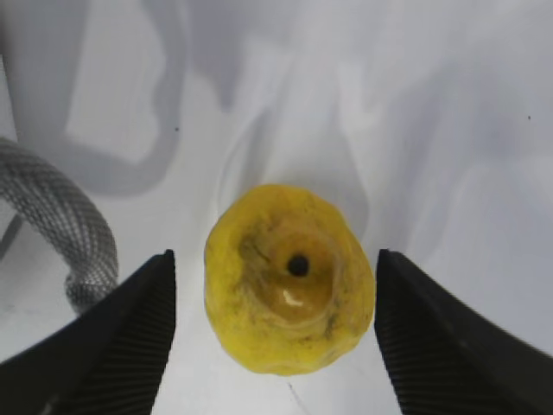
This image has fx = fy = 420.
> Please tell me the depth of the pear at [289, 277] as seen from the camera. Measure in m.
0.131m, roughly.
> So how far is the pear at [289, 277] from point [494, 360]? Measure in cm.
Around 6.9cm.
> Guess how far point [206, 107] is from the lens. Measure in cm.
Around 20.3cm.
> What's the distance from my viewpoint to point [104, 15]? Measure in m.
0.199m from the camera.
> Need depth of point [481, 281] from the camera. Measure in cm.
Depth: 20.7cm.
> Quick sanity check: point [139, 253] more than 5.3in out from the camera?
yes
